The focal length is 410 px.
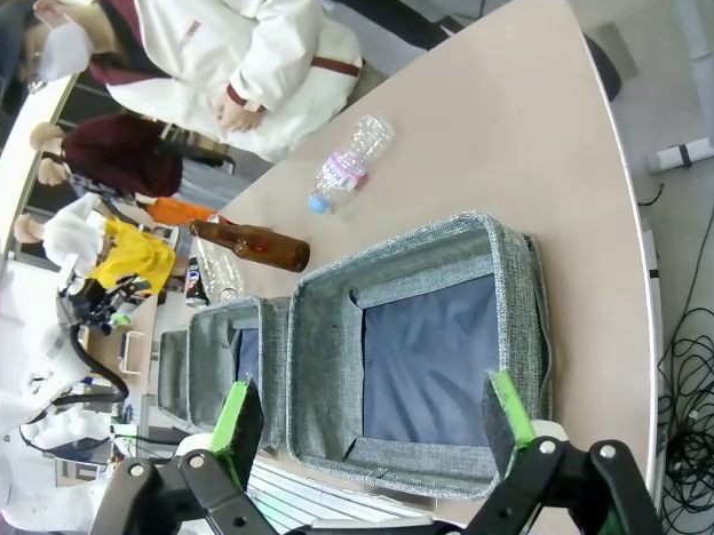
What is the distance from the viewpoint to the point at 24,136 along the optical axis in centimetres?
366.2

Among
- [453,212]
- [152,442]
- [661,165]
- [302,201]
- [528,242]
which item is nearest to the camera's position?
[528,242]

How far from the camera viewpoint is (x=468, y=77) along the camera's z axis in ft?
1.543

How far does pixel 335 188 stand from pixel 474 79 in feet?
0.813

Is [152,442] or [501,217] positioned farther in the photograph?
[152,442]

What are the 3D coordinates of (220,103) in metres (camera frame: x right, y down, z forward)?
(-0.269, -0.325, 0.742)

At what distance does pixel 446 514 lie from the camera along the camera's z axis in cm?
35.8

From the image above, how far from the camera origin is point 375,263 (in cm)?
43.2

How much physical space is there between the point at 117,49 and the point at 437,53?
606mm

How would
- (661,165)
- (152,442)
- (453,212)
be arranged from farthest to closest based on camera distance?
1. (152,442)
2. (661,165)
3. (453,212)

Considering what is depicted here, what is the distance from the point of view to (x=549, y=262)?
34.5 centimetres

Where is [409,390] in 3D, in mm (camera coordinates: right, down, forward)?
(56, 133, 433)

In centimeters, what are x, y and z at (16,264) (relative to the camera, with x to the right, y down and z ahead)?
(-447.0, -7.5, 409.5)

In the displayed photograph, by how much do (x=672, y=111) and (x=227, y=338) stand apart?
146.1 cm

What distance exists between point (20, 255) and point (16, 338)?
43.26 inches

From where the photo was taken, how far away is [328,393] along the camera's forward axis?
505 mm

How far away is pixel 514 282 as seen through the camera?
0.978 ft

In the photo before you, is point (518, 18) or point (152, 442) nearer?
point (518, 18)

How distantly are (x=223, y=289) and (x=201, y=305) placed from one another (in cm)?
16.8

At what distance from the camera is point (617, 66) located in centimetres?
117.3

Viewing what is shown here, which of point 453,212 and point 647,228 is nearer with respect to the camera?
point 453,212

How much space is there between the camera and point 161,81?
705mm

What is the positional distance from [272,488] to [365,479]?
2.127ft
